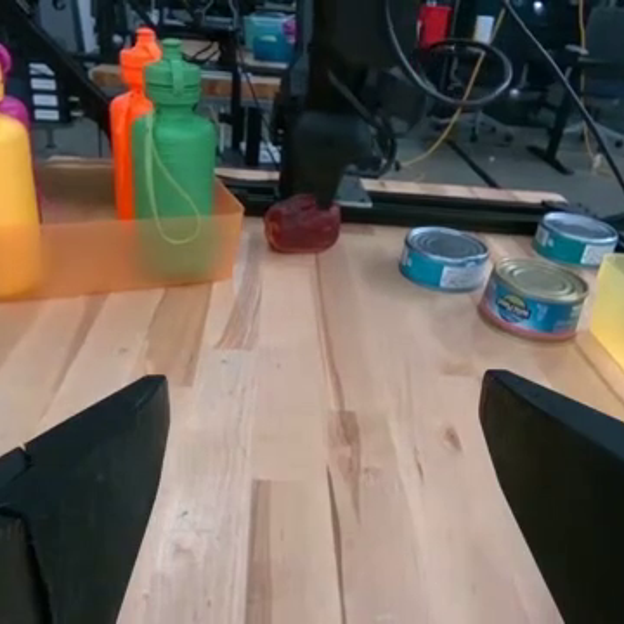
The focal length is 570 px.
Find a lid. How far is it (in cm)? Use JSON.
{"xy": [174, 77], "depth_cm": 45.2}
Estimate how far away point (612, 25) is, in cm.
388.5
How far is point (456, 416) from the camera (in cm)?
38.2
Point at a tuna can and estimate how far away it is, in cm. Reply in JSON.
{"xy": [574, 240], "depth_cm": 60.9}
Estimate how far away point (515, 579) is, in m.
0.277
